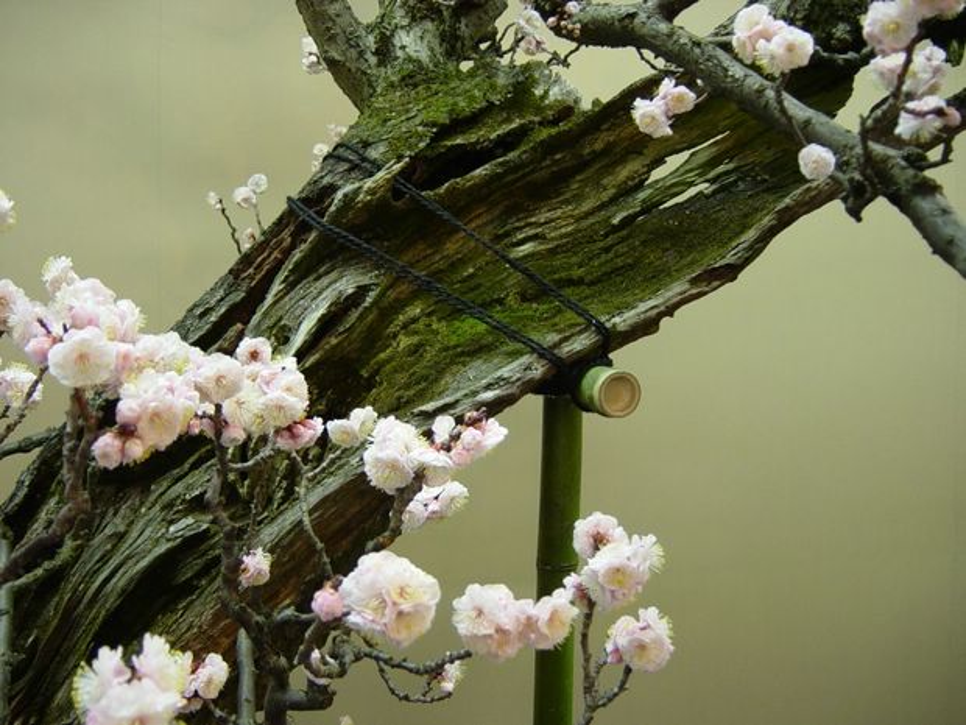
Depth reading at the plum blossom at (390, 597)? Measure in centimetres.
=> 30.5
Please determine how far apart the spot at pixel (518, 364) and the flower cluster at (418, 457) are. Measure in centimetres.
=> 17.3
The flower cluster at (418, 457) is how far from the camera? Measure in centimetres.
=> 34.6
Does the gap between the lens and the spot at pixel (396, 470) exceed 80 cm? Answer yes or no.
=> No
How far is the spot at pixel (518, 364) from where the picture was taken? Measure in centimetres.
=> 51.4
What's the camera depth reading for the spot at pixel (209, 611)? Measure in centimetres.
=> 47.5
Determine the distance from the plum blossom at (390, 597) to the spot at pixel (106, 521). Measure in centimetres.
=> 24.6
